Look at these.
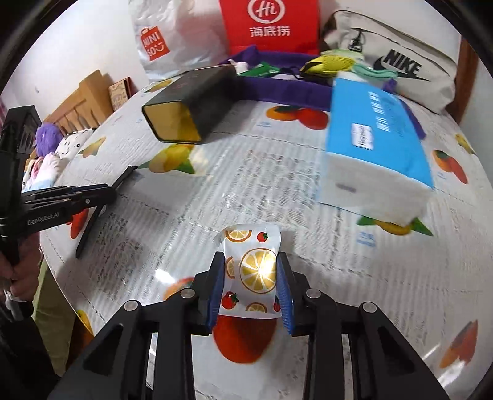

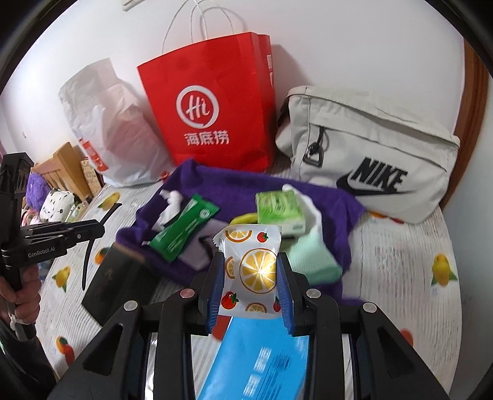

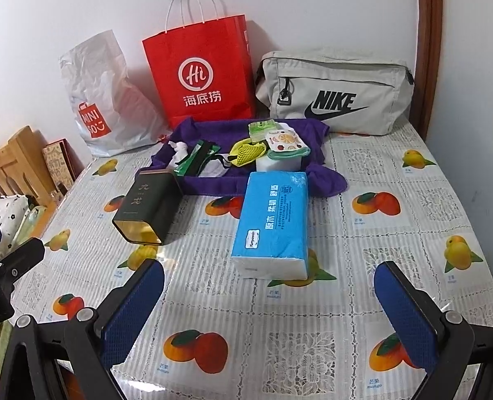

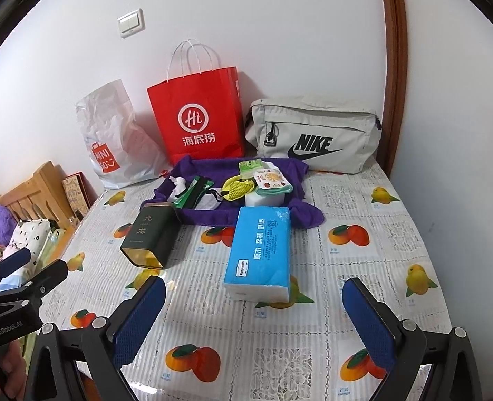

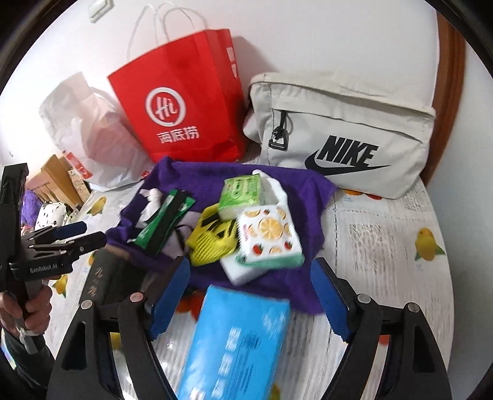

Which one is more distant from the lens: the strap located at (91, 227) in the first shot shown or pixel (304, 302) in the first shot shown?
The strap located at (91, 227) in the first shot shown
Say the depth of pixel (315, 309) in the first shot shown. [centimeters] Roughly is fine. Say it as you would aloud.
Seven centimetres
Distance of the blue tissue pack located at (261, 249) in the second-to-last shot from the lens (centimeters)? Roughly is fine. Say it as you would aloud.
Thirty centimetres
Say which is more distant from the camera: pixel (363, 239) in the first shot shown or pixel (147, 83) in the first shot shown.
Pixel (147, 83) in the first shot shown
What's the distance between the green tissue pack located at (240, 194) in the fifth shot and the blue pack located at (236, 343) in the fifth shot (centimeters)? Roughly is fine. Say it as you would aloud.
Seventeen centimetres
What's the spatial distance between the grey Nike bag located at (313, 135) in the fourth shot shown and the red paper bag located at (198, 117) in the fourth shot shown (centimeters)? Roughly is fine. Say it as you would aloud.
Thirty centimetres
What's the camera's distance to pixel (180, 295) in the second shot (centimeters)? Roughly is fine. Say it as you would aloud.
Seven centimetres
